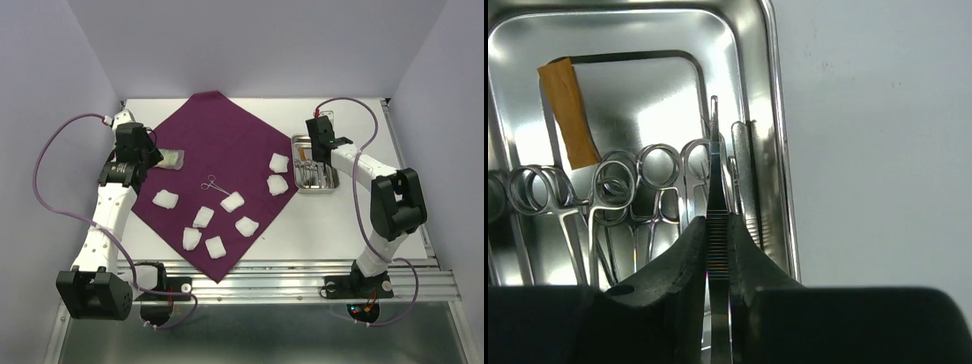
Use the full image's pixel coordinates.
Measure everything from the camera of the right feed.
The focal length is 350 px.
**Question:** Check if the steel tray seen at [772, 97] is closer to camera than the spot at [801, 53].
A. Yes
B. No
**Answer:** A.

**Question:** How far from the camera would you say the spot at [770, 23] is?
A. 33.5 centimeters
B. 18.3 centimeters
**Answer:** B.

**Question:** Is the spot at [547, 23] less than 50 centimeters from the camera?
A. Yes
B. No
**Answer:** A.

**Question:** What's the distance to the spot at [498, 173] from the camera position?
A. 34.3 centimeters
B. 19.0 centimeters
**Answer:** B.

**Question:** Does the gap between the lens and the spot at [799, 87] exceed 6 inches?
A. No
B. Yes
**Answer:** B.

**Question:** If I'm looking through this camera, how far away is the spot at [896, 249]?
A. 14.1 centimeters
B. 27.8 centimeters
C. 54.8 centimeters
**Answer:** B.

